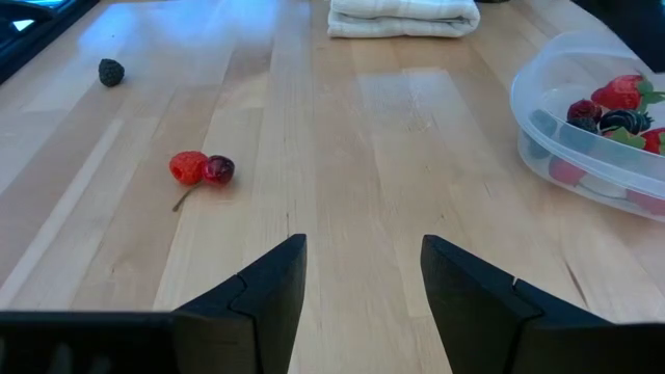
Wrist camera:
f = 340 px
right or left: which way should the red raspberry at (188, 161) be moved, in this photo, to come into line with the gripper? Return JSON.
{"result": "right"}
Relative to the red cherry at (218, 167), where is the red raspberry at (188, 161) along the camera's left/right, up/down and forward/back axes? Answer in cm. A rough figure will do. Count right and up and forward as positive. Return JSON.
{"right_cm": -2, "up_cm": 0, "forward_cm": 0}
